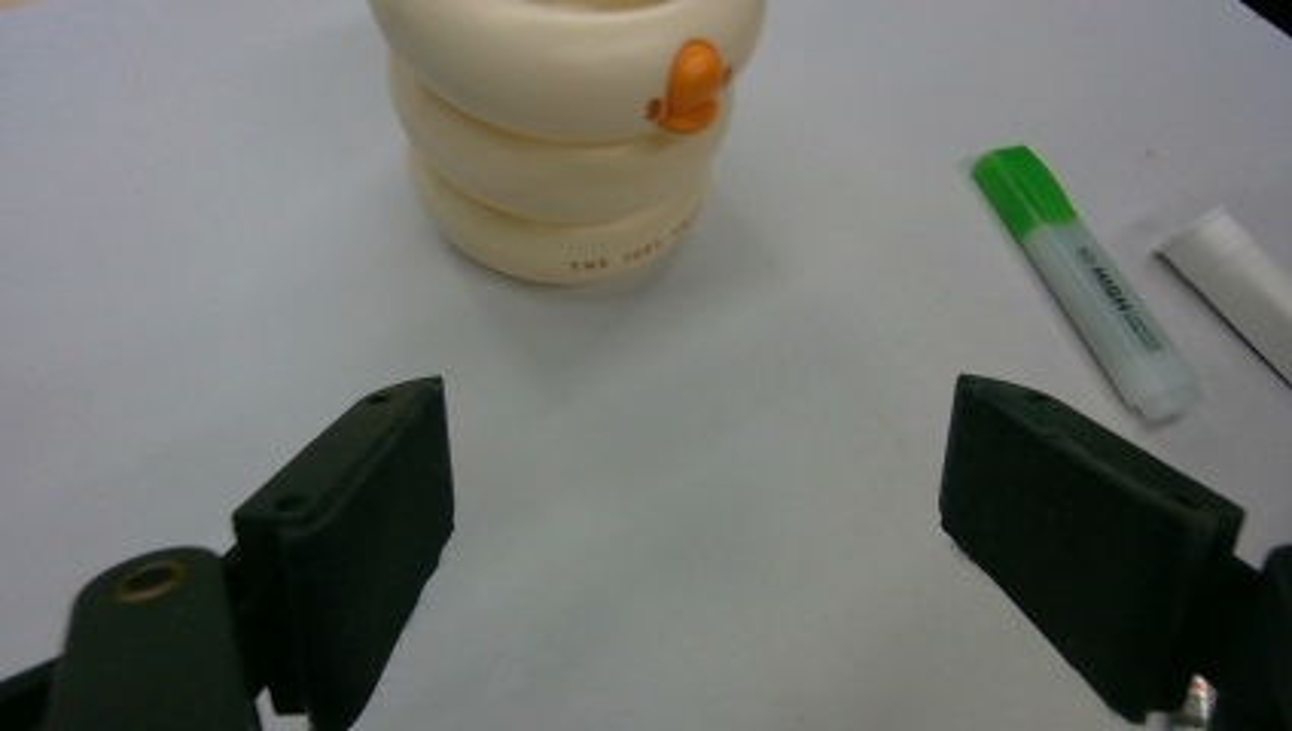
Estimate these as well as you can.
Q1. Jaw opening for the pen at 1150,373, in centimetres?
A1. 2.4 centimetres

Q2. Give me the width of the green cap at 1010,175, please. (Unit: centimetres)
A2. 2.3 centimetres

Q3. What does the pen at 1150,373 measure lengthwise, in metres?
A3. 0.119 metres

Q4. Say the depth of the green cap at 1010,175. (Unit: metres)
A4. 0.265 metres

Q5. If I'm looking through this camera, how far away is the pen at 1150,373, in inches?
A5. 9.0 inches

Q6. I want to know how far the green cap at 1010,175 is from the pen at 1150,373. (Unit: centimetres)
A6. 9.2 centimetres

